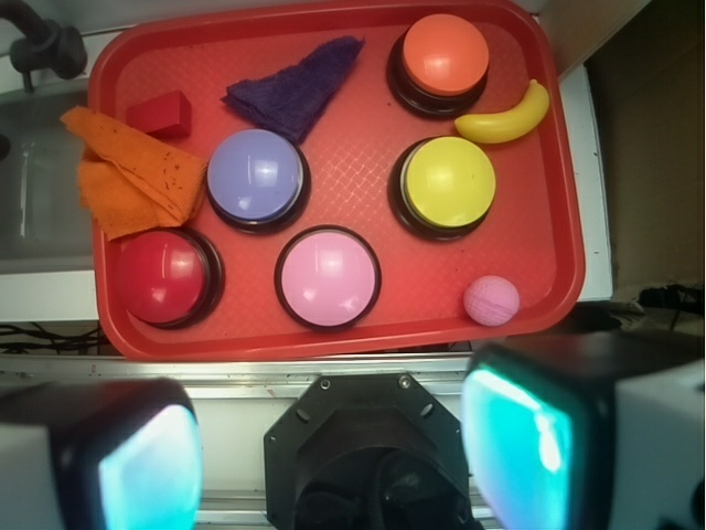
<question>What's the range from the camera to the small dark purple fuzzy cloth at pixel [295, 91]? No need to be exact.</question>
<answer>299 millimeters</answer>
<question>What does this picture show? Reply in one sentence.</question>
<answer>A red tray holding colourful round push buttons, two cloths and a few small toy-like objects sits in front of a robot gripper, beside a small sink.</answer>
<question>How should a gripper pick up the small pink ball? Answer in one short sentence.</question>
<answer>Close the fingers gently around opposite sides of its middle so it doesn't roll away.</answer>
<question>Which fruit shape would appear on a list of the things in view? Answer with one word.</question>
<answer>Banana</answer>
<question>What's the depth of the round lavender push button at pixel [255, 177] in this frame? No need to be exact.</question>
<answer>279 millimeters</answer>
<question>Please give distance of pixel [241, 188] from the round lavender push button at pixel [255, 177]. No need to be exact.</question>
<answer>14 millimeters</answer>
